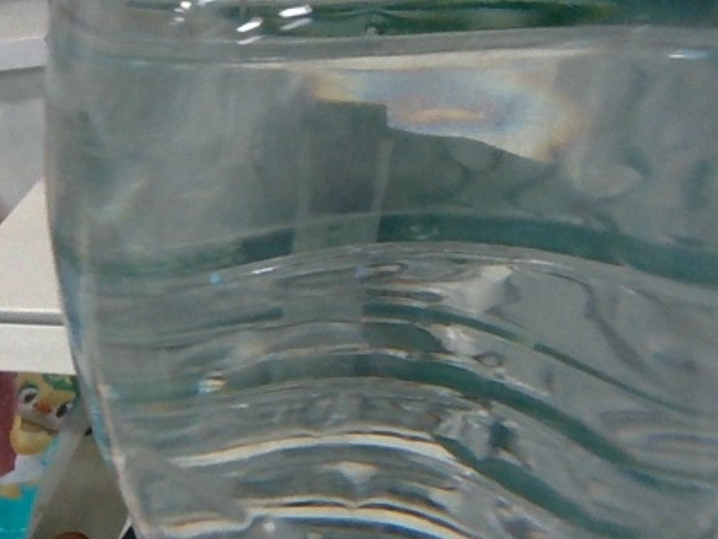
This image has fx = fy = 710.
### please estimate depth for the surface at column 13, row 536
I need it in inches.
approx. 20.5 inches

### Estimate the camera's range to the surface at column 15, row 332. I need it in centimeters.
approx. 37.3 centimeters

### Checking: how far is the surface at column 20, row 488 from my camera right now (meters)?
approx. 0.547 meters

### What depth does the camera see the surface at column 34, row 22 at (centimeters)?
approx. 63.3 centimeters

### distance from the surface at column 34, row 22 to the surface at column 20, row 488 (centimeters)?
approx. 41.7 centimeters

